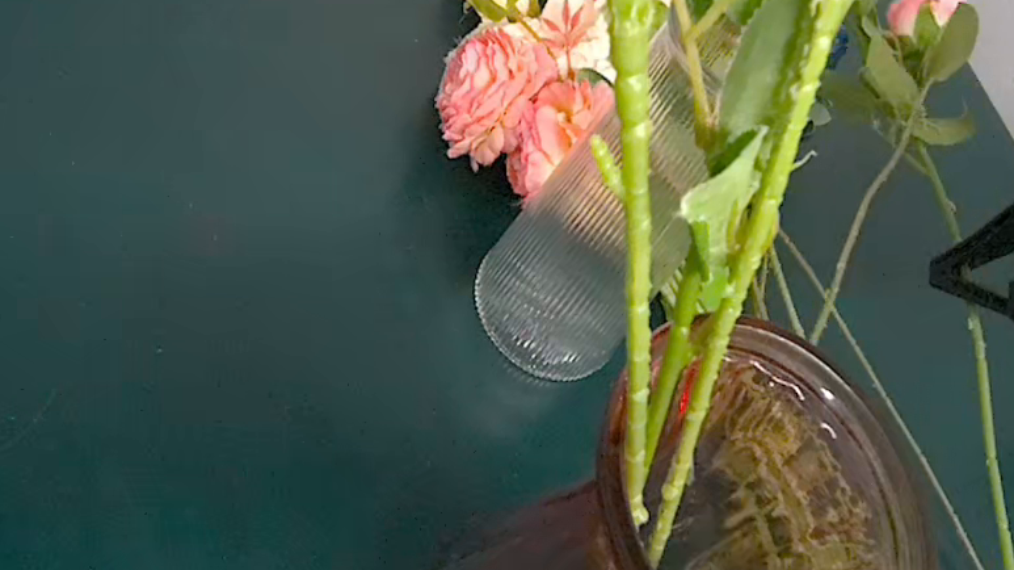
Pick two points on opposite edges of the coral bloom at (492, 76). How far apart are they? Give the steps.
True size ≈ 7.6 cm
Edge pixels: (447, 154), (521, 27)
Apparent size = √((521 − 447)² + (154 − 27)²) = 147 px
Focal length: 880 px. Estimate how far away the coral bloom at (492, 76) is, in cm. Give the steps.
Depth = focal length × true size ÷ apparent size = 880 × 7.6 ÷ 147 = 45.5 cm
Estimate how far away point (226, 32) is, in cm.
49.9
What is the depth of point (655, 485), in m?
0.246
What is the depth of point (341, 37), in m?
0.531
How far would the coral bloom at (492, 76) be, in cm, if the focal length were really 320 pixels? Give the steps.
Depth = focal length × true size ÷ apparent size = 320 × 7.6 ÷ 147 = 16.5 cm
